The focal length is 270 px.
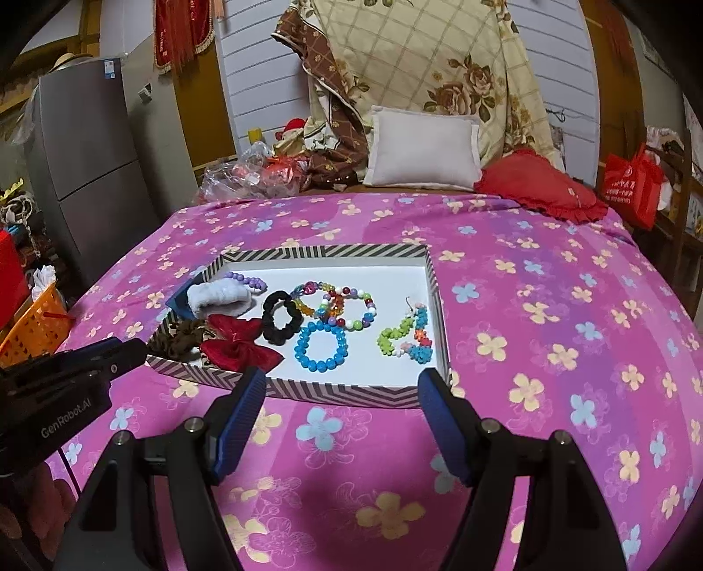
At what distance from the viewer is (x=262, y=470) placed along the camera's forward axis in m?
0.181

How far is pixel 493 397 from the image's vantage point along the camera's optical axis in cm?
20.2

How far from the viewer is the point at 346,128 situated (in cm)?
83.9

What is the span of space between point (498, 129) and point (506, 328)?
89.3 cm

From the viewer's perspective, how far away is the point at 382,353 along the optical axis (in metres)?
0.263

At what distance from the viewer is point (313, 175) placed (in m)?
0.894

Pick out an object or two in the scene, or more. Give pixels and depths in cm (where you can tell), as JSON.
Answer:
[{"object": "black scrunchie", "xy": [281, 323], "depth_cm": 31.7}, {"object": "striped tray", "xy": [334, 389], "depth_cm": 20.2}, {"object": "red bow", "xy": [237, 341], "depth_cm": 27.2}, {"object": "blue bead bracelet", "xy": [321, 347]}]

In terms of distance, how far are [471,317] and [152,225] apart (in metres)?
1.585

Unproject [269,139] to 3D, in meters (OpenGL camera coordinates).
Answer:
(-0.331, 0.766, -1.080)

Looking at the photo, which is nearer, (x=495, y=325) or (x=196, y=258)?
(x=495, y=325)

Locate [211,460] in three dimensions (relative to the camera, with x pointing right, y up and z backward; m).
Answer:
(-0.038, -0.048, -0.064)

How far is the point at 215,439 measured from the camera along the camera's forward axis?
69 millimetres

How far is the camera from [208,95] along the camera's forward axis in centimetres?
95.4

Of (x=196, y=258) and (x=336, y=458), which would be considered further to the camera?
(x=196, y=258)

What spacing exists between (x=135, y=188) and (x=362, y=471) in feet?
5.215

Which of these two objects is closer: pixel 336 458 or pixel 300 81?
pixel 336 458

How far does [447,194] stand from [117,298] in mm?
941

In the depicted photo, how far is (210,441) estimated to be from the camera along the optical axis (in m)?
0.069
